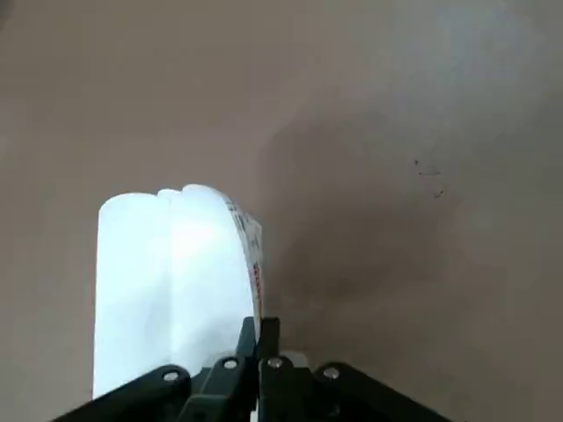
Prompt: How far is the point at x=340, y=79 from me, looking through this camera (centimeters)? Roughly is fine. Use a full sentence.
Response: The distance between the lens and the point at x=340, y=79 is 25 cm.

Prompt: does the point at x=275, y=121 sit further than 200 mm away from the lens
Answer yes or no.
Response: yes

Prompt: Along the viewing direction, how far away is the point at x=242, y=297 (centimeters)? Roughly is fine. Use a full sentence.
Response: The point at x=242, y=297 sits 19 cm from the camera.

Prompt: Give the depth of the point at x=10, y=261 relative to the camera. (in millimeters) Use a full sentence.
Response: Seen from the camera, the point at x=10, y=261 lies at a depth of 384 mm.

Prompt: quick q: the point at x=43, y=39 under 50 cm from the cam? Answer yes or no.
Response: yes

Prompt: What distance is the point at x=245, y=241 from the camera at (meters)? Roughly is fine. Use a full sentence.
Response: The z-distance from the camera to the point at x=245, y=241 is 0.15 m.

